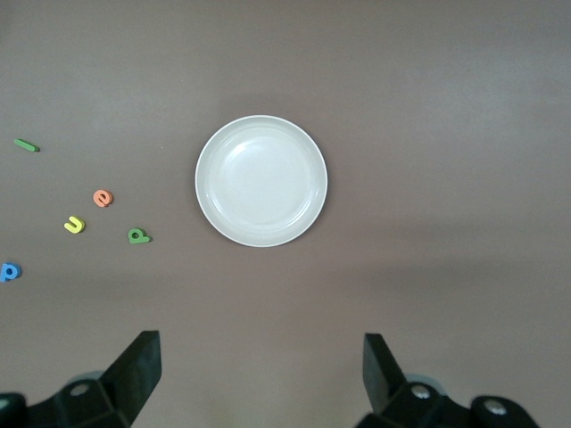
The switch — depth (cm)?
not found
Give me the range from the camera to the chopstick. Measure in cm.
no chopstick in this image
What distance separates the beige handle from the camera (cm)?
no beige handle in this image
